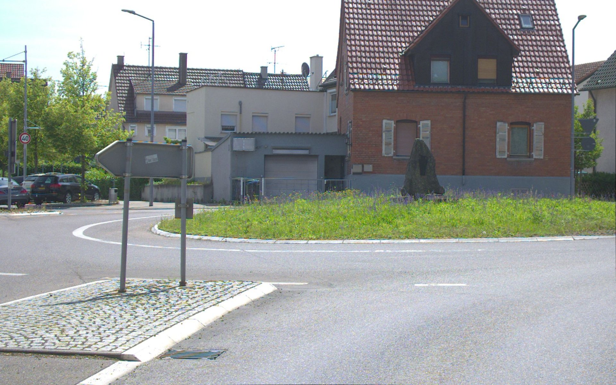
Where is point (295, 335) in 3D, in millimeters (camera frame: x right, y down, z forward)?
(-96, 1329, 9985)

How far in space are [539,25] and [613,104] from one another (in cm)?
1366

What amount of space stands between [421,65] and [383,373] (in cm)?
3947

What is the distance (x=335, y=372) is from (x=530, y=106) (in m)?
39.3

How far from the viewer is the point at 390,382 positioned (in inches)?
301

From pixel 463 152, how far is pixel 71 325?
37182 mm

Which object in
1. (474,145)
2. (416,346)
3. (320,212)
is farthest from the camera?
(474,145)

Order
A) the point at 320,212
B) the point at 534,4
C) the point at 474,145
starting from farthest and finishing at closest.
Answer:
1. the point at 534,4
2. the point at 474,145
3. the point at 320,212

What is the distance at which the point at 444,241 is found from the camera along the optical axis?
2173 cm

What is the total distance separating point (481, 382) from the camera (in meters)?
7.67

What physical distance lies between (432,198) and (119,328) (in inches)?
721

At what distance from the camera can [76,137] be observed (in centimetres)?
5105

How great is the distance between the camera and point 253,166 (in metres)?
47.9

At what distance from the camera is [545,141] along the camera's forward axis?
151 ft

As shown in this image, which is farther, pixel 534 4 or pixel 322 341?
pixel 534 4

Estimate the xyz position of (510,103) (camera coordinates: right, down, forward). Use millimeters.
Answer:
(8546, -3547, 45997)

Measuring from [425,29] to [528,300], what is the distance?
3675 cm

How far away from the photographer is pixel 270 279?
15.1 meters

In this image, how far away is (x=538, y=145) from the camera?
46.3 m

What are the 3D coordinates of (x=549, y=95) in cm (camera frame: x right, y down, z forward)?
(1021, -386, 4607)

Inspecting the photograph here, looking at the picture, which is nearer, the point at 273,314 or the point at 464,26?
the point at 273,314

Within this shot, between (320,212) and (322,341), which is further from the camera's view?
(320,212)

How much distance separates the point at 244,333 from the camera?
10039mm
